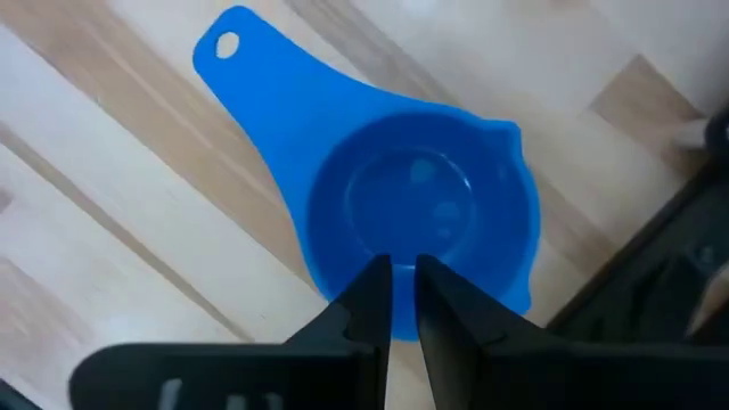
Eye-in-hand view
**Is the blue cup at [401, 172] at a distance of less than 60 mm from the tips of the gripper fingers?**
yes

